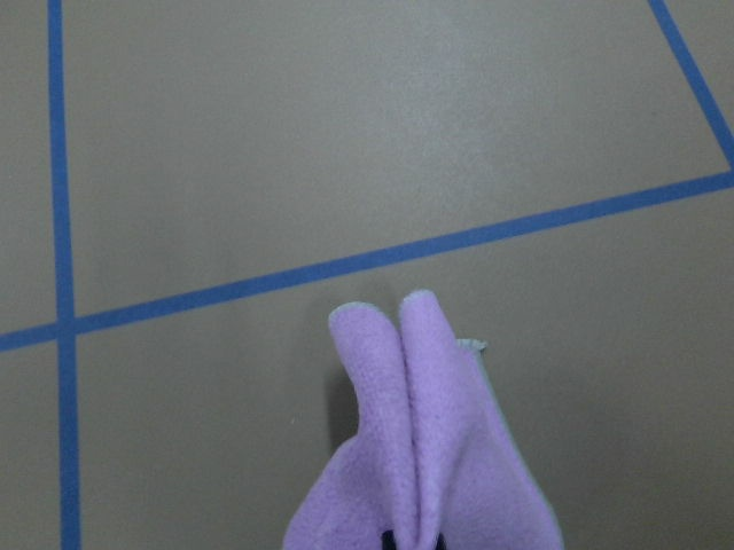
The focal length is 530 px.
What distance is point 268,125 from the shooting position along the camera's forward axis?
1.072 feet

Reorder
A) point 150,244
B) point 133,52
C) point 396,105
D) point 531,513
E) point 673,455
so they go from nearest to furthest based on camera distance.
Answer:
point 531,513, point 673,455, point 150,244, point 396,105, point 133,52

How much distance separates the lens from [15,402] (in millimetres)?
282

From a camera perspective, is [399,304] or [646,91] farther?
[646,91]

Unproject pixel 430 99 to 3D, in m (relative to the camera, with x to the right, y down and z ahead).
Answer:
(0.038, -0.107, 0.327)

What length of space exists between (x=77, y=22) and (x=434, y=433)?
363mm

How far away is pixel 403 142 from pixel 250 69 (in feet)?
0.368

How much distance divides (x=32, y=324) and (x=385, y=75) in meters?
0.254

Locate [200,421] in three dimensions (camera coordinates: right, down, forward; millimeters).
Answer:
(-87, 76, 274)

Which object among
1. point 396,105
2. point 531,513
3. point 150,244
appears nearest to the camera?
point 531,513

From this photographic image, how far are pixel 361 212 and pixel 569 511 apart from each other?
187mm

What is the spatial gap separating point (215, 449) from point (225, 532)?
0.128ft

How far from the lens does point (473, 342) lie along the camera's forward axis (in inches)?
10.95

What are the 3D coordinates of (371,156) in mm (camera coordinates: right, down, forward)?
(2, -70, 316)

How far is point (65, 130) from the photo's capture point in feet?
1.094

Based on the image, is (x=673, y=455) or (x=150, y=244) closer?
(x=673, y=455)

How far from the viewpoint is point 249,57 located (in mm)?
343

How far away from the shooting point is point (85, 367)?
286mm

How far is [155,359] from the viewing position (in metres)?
0.285

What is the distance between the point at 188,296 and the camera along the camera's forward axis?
29.5 centimetres

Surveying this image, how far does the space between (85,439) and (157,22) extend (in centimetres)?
26.9

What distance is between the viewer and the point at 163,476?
0.875 feet

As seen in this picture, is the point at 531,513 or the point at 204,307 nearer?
the point at 531,513
